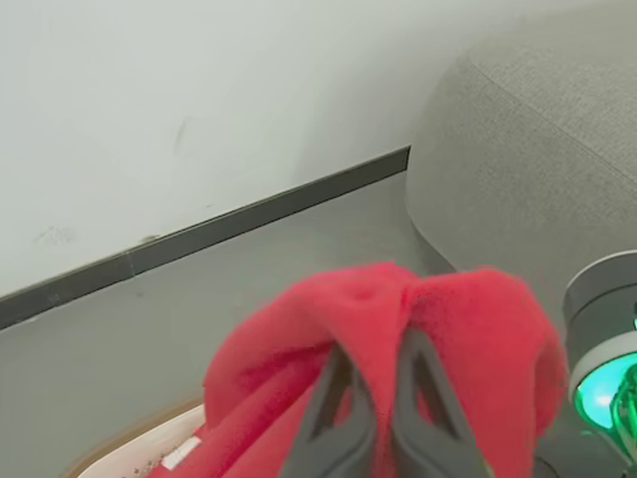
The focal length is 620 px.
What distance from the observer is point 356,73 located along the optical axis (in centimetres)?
87.7

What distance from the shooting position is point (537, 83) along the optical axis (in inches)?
23.09

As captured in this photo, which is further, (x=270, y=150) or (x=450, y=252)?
(x=270, y=150)

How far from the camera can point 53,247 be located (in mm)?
800

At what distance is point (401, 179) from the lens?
3.415 ft

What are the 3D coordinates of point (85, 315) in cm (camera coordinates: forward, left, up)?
(84.6, 29.9, -10.0)

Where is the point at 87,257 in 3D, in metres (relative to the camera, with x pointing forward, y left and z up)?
(0.837, 0.292, -0.025)

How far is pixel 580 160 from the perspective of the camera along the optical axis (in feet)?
1.75

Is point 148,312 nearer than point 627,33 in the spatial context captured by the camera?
No

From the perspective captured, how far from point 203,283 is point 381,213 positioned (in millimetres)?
292

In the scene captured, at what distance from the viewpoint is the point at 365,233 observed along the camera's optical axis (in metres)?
0.95

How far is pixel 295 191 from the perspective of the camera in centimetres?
95.8

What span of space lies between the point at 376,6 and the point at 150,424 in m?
0.58

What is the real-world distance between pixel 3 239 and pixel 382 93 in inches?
20.87

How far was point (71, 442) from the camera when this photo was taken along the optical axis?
71.4 cm

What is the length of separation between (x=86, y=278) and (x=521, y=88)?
1.954 ft

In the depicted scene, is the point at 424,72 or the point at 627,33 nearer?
the point at 627,33

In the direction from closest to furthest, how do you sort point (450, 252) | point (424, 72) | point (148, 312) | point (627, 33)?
point (627, 33)
point (450, 252)
point (148, 312)
point (424, 72)

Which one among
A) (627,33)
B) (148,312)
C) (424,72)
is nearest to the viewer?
(627,33)

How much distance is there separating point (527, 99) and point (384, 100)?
0.37 meters

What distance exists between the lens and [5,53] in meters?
0.63

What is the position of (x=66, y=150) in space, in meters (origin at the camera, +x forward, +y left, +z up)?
(0.732, 0.277, 0.097)

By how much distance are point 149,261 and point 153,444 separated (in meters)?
0.38
